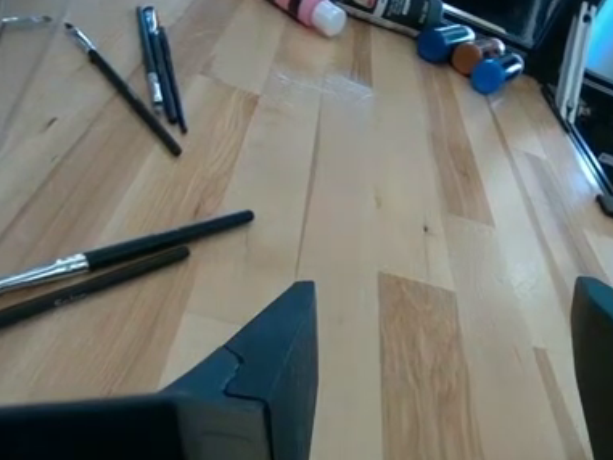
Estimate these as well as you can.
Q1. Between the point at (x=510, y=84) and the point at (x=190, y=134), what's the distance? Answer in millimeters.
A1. 428 mm.

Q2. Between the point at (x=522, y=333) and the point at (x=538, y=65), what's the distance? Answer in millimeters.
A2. 484 mm.

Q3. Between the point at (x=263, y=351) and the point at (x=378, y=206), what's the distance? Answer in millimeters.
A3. 251 mm.

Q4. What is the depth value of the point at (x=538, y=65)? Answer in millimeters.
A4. 632 mm.

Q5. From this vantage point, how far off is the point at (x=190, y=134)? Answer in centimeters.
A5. 32.0 cm.

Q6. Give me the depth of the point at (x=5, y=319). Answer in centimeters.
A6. 19.9 cm.

